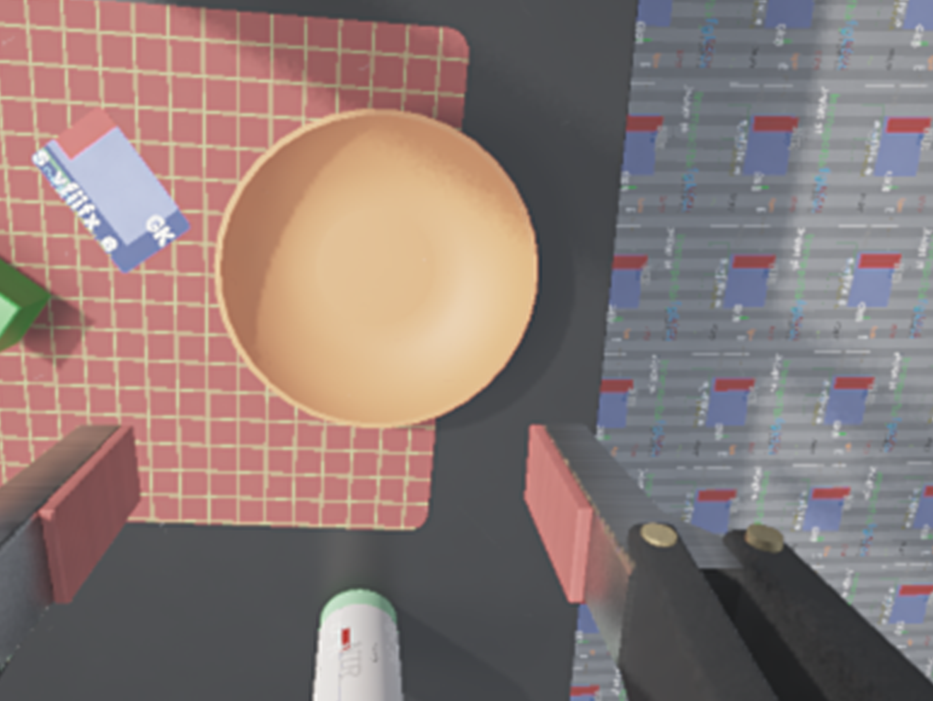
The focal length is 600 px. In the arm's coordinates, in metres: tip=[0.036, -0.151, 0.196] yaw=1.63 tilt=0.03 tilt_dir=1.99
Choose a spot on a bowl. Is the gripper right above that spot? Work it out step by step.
Bowl: at (375, 269)
Going straight down, the gripper lands at: (353, 267)
Error right in the picture ≈ 0.015 m
Error up in the picture ≈ -0.001 m
Picture right, in the arm's axes = (cos(yaw), sin(yaw)) = (cos(1.63), sin(1.63)) = (-0.059, 0.998)
Picture up, in the arm's axes = (-sin(yaw), cos(yaw)) = (-0.998, -0.059)
Move = error right × picture right + error up × picture up = 0.015 × (-0.059, 0.998) + (-0.001) × (-0.998, -0.059) = (0.000, 0.015) m
Goal = tip + move = (0.036, -0.151) + (0.000, 0.015) = (0.036, -0.136) m
Distance to move = √(0.000² + 0.015²) = 0.015 m
Lined up (within 0.02 m)? 0.015 < 0.02, so yes
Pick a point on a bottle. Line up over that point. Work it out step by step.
Bottle: at (358, 699)
Going straight down, the gripper lands at: (353, 267)
Error right in the picture ≈ 0.003 m
Error up in the picture ≈ -0.244 m
Picture right, in the arm's axes = (cos(yaw), sin(yaw)) = (cos(1.63), sin(1.63)) = (-0.059, 0.998)
Picture up, in the arm's axes = (-sin(yaw), cos(yaw)) = (-0.998, -0.059)
Move = error right × picture right + error up × picture up = 0.003 × (-0.059, 0.998) + (-0.244) × (-0.998, -0.059) = (0.243, 0.017) m
Goal = tip + move = (0.036, -0.151) + (0.243, 0.017) = (0.279, -0.134) m
Distance to move = √(0.243² + 0.017²) = 0.244 m
Lined up already (within 0.02 m)? 0.244 ≥ 0.02, so no
